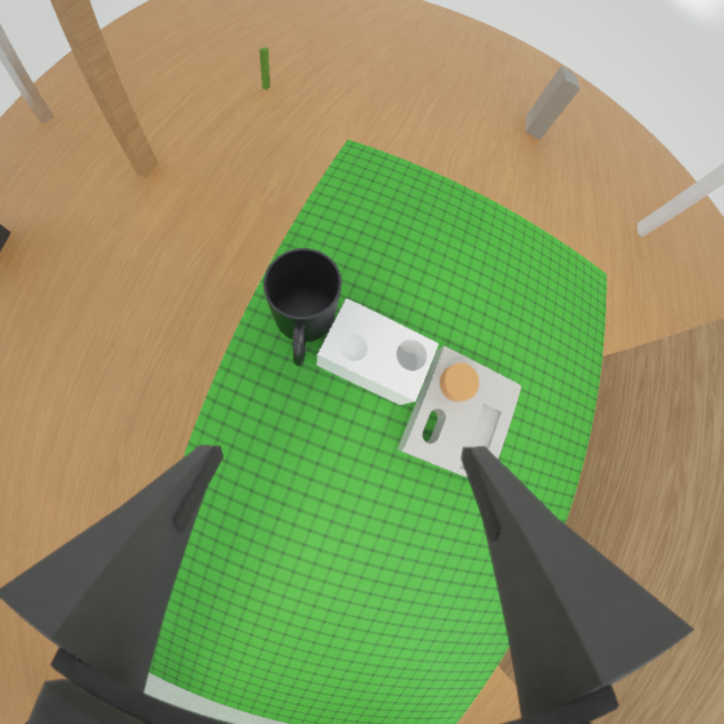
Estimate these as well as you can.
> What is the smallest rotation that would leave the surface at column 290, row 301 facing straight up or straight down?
0 degrees.
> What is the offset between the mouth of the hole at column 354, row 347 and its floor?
0.6 cm.
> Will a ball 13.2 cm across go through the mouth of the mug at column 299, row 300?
No.
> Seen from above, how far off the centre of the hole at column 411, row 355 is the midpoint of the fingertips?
11.6 cm.
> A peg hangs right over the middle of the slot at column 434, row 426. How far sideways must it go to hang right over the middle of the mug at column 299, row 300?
19.2 cm.
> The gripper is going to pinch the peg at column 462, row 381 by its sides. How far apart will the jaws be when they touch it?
4.2 cm.
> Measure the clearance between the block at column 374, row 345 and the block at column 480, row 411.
1.6 cm.
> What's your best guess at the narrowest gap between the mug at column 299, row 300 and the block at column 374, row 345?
0.4 cm.
